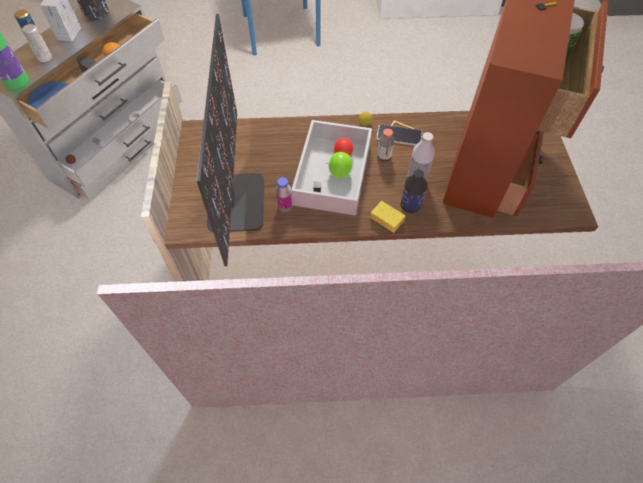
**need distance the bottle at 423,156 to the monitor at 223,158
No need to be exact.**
roughly 0.6m

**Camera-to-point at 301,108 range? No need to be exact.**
roughly 2.7m

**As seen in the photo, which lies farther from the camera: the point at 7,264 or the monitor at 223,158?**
the point at 7,264

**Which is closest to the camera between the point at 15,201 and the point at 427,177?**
the point at 427,177

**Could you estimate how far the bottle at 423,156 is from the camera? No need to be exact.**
roughly 1.5m

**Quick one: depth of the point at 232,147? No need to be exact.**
roughly 1.5m

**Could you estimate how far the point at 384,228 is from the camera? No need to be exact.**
roughly 1.5m

